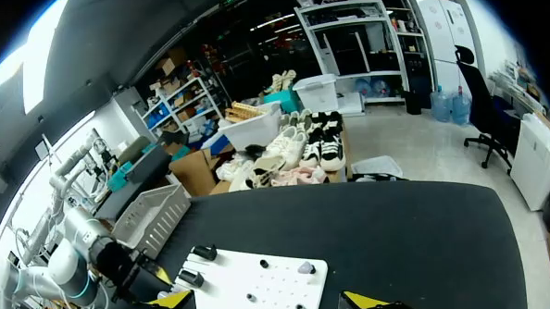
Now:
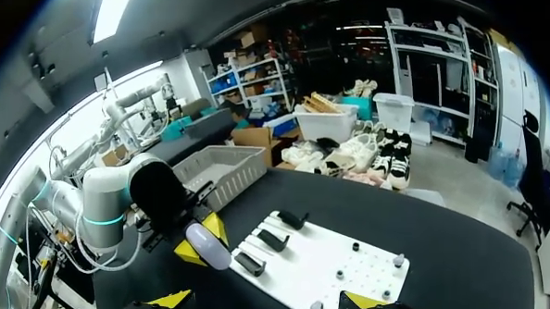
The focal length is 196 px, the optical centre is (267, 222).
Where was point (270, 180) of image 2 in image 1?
[194, 213]
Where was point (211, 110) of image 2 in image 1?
[150, 147]
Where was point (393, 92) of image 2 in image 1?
[319, 73]
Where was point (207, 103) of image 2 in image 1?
[146, 140]
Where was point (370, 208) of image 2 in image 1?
[282, 214]
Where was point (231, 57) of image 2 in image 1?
[157, 88]
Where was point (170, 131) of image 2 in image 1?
[116, 181]
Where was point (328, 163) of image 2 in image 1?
[256, 171]
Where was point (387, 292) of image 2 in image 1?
[299, 305]
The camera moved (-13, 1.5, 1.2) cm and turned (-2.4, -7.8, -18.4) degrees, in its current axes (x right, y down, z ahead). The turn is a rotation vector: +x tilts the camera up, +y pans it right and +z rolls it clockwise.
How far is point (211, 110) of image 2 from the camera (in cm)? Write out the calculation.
In image 1: (150, 147)
Lens distortion: too large to triangulate
Depth ≈ 316.4 cm
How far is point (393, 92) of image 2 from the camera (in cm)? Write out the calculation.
In image 1: (319, 73)
Lens distortion: too large to triangulate
Depth ≈ 216.8 cm
